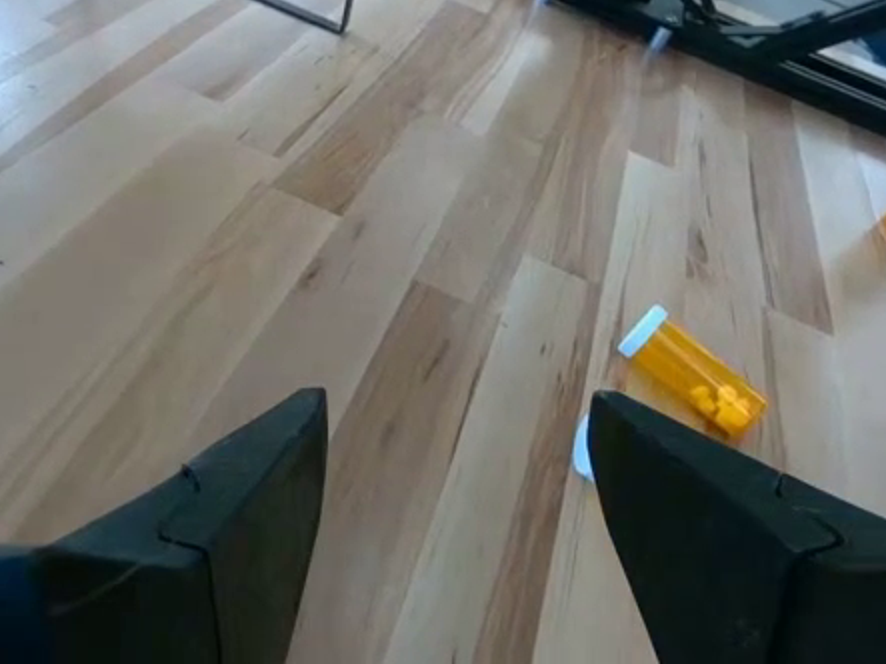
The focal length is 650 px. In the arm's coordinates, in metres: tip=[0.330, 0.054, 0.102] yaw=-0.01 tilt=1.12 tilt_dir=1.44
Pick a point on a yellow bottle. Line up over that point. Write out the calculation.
Yellow bottle: pixel (659, 345)
Where the gripper would land: (347, 639)
Offset right in the image ≈ 0.124 m
Offset up in the image ≈ 0.121 m
Image right, in the arm's axes = (cos(yaw), sin(yaw)) = (cos(-0.01), sin(-0.01)) = (1.000, -0.010)
Image up, in the arm's axes = (-sin(yaw), cos(yaw)) = (0.010, 1.000)
Move = offset right × image right + offset up × image up = 0.124 × (1.000, -0.010) + 0.121 × (0.010, 1.000) = (0.125, 0.120) m
Goal = tip + move = (0.330, 0.054) + (0.125, 0.120) = (0.455, 0.174) m
Distance to move = √(0.125² + 0.120²) = 0.173 m
Already lined up (within 0.02 m)? 0.173 ≥ 0.02, so no
